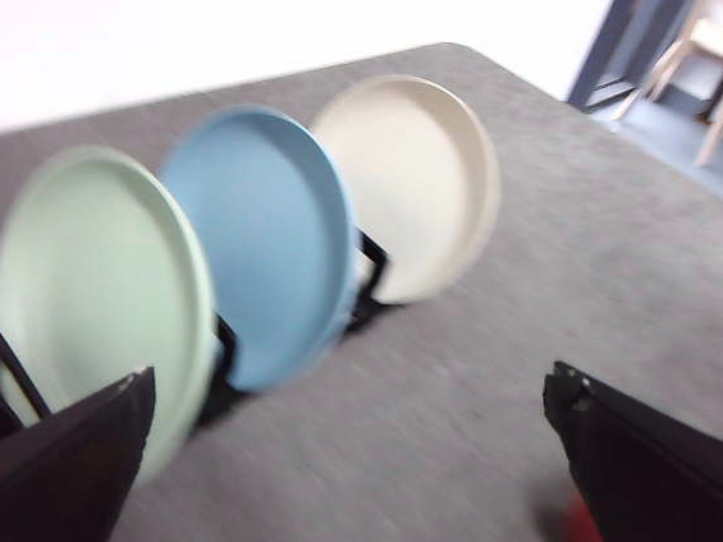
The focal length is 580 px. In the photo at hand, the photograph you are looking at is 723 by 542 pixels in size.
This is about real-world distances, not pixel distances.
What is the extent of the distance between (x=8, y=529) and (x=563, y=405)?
10.4 cm

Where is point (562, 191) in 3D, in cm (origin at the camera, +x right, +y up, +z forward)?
(26.8, 10.7, 78.0)

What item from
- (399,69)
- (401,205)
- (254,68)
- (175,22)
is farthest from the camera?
(399,69)

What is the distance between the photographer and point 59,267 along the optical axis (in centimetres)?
40.9

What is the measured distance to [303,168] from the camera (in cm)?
41.8

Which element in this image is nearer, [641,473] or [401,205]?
[641,473]

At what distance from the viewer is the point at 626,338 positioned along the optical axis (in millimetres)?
601

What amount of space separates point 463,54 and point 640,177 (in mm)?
390

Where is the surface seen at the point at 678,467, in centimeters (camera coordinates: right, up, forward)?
(4.8, -3.0, 9.0)

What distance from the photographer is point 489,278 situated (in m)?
0.625

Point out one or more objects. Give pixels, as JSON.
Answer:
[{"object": "light wooden chair", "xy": [722, 55]}]

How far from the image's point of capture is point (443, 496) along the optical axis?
0.433 m

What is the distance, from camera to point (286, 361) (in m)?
0.420

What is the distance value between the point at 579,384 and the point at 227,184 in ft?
1.294

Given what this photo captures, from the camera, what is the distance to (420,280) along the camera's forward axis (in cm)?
51.7

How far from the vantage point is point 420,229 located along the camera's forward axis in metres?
0.531

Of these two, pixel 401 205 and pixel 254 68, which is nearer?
pixel 401 205

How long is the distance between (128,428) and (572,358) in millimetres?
516
